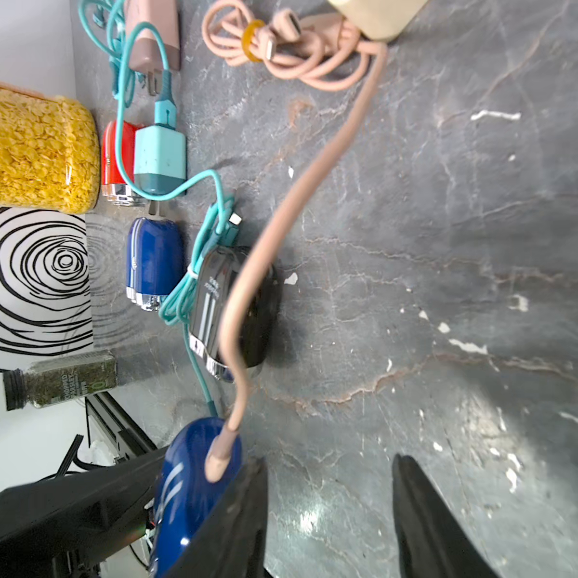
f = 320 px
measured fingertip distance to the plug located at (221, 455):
4.8 centimetres
